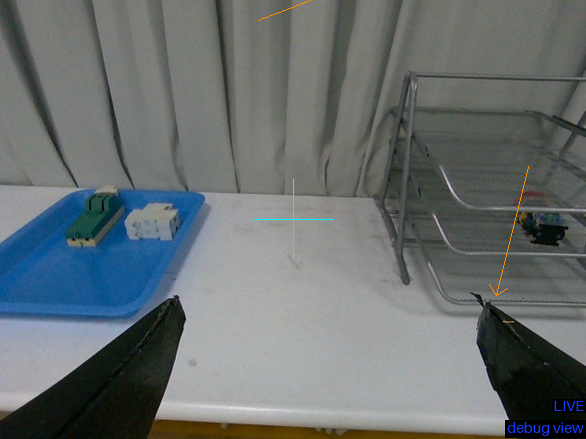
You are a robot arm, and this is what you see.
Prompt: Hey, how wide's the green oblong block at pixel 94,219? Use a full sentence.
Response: The green oblong block at pixel 94,219 has a width of 5.6 cm.

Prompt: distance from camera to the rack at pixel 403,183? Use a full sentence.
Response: From the look of it, the rack at pixel 403,183 is 53.7 cm from the camera.

